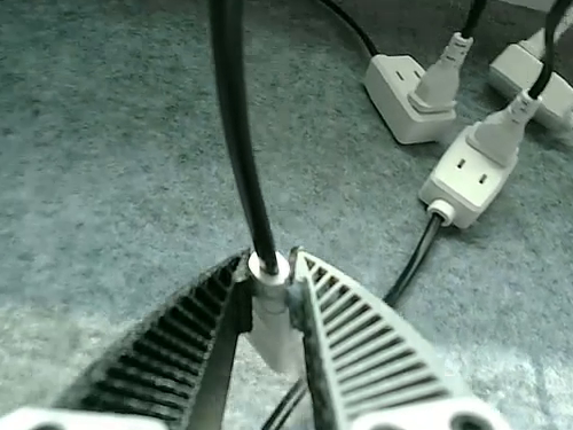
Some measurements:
If I'm looking through this camera, how far away is the white two-prong plug at (271, 319)? Tell me briefly. Answer: Somewhere near 128mm.
I need to know if the spot at pixel (190, 150) is closer than 580mm to the camera. (yes/no) Answer: Yes.
How far apart are the spot at pixel (448, 390) and the spot at pixel (540, 427) in real space, point to point? Tell me briefly. Answer: roughly 141mm
